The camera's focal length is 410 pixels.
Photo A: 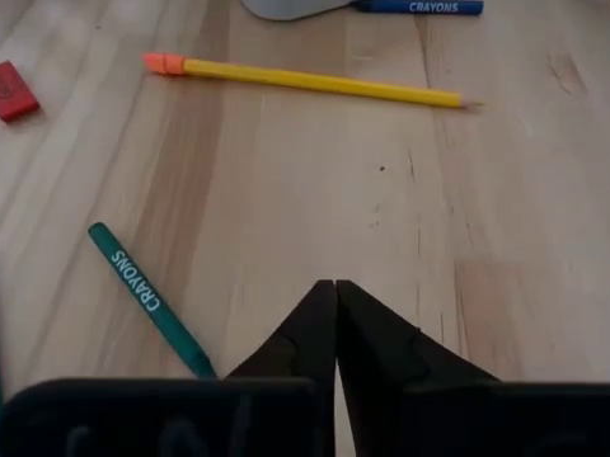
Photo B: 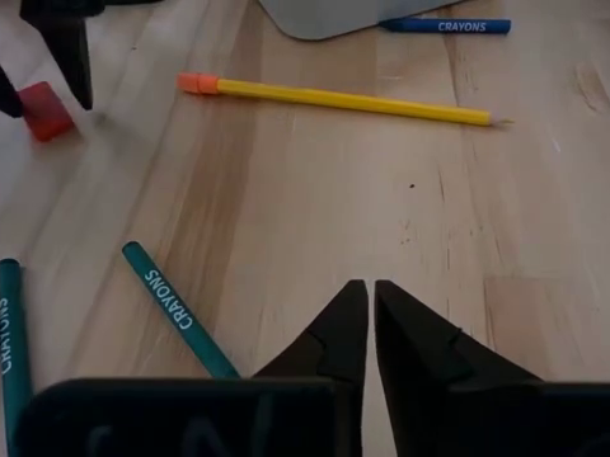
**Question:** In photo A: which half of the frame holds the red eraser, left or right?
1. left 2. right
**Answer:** 1. left

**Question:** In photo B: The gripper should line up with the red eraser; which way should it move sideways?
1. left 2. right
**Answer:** 1. left

